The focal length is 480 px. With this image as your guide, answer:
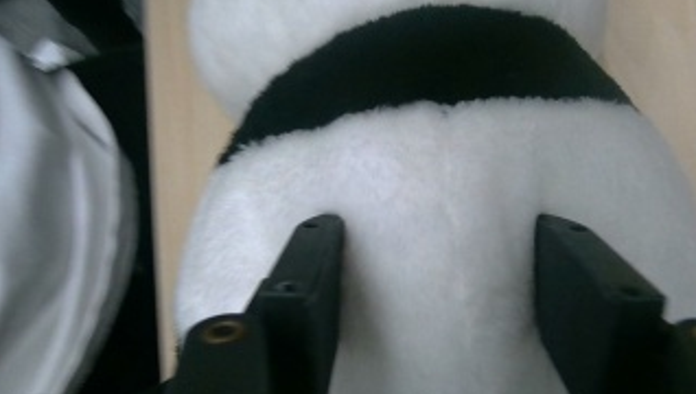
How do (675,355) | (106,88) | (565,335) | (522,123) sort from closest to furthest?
(675,355)
(565,335)
(522,123)
(106,88)

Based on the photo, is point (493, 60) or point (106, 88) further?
point (106, 88)

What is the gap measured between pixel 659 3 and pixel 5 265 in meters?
0.361

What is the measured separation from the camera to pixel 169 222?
235mm

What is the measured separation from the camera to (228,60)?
175mm

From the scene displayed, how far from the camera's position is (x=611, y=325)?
6.4 cm

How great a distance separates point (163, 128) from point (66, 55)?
1048mm

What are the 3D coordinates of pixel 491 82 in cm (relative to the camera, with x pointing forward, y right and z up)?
(10.6, 3.3, 2.6)

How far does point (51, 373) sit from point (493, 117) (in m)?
0.309

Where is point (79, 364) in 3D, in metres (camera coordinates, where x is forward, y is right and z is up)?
(0.304, -0.164, -0.103)

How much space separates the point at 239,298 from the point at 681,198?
10.1 cm

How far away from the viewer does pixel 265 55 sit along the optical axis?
16.5 centimetres

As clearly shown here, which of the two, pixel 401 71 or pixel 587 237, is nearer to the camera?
pixel 587 237

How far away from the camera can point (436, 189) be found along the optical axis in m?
0.094

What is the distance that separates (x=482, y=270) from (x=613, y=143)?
4.3 cm

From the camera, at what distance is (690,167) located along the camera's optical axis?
0.619ft

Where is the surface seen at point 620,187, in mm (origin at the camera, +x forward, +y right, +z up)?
(96, 58, 2)

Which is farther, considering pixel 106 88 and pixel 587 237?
pixel 106 88

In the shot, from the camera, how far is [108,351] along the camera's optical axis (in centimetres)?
33.1

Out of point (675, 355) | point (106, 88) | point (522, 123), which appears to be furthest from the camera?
point (106, 88)

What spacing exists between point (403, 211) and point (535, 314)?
0.034 metres

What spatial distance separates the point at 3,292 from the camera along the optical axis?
0.276 metres

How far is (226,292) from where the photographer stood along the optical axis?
102 mm
